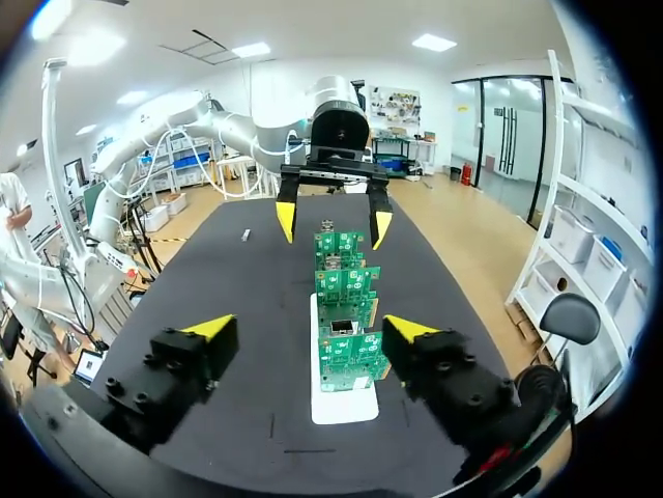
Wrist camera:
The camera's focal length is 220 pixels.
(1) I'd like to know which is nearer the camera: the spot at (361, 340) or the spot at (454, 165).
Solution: The spot at (361, 340)
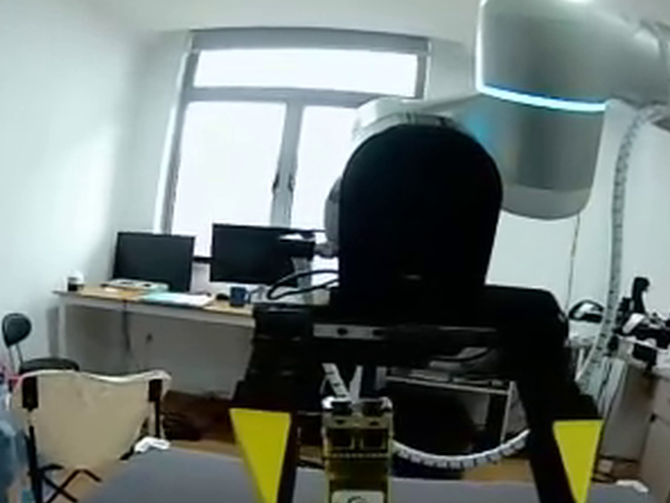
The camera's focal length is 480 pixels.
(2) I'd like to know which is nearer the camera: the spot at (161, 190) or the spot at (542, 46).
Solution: The spot at (542, 46)
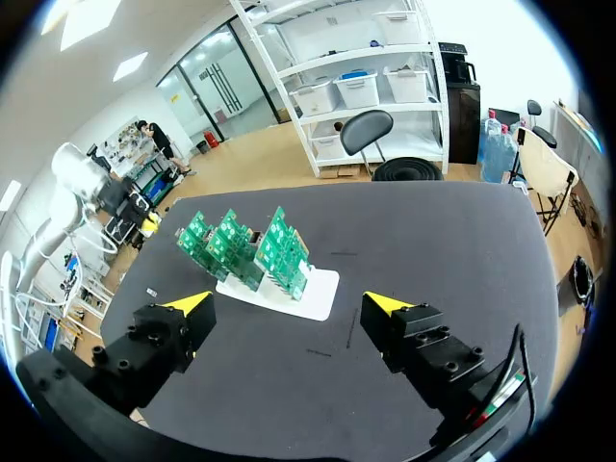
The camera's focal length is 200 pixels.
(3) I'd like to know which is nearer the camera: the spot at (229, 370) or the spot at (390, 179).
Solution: The spot at (229, 370)
